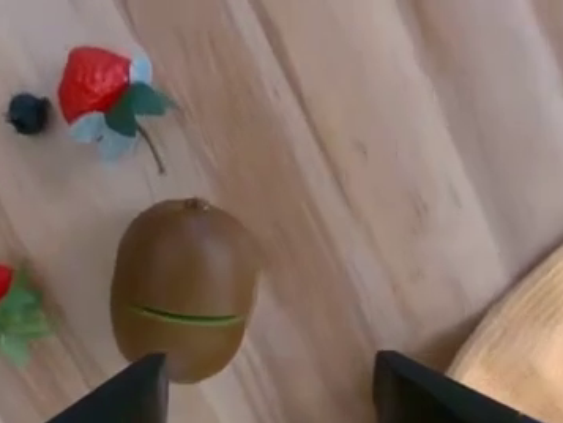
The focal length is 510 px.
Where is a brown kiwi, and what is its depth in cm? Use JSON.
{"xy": [185, 291], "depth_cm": 16.5}
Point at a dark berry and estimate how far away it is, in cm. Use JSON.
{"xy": [27, 112], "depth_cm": 18.8}
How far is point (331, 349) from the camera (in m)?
0.22
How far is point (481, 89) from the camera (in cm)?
19.4
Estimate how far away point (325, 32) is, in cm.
19.1
